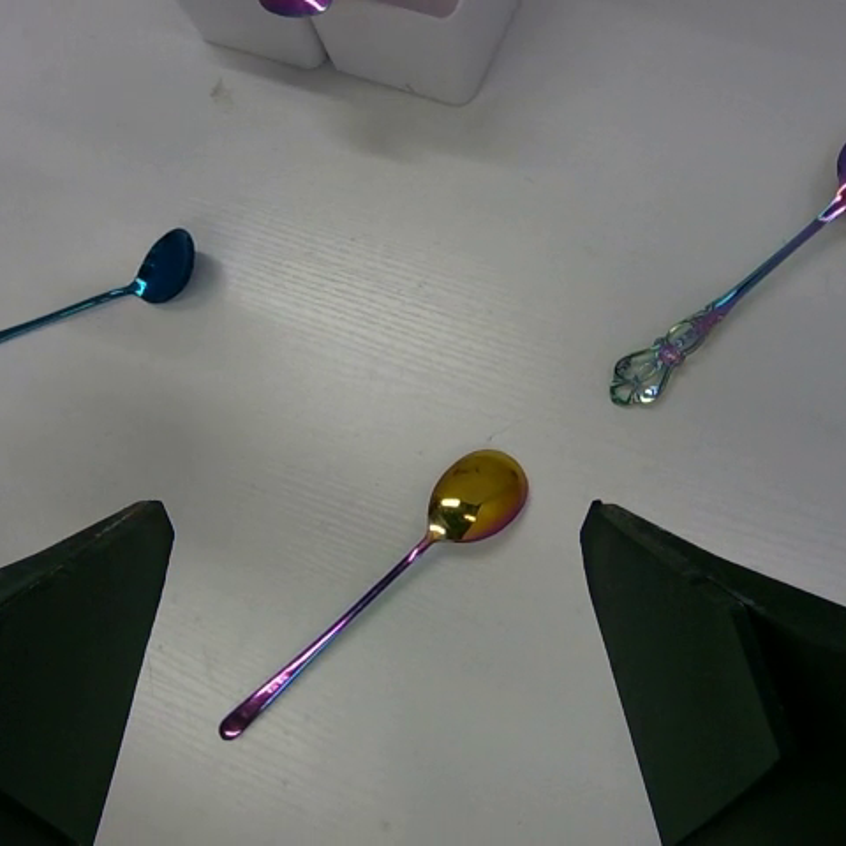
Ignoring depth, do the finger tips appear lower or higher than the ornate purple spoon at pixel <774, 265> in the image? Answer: lower
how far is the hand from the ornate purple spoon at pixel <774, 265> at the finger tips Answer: 27.4 cm
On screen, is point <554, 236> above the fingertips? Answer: yes
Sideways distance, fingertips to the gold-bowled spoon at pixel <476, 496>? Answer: right by 5.0 cm
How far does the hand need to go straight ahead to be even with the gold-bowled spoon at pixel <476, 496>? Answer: 11.0 cm
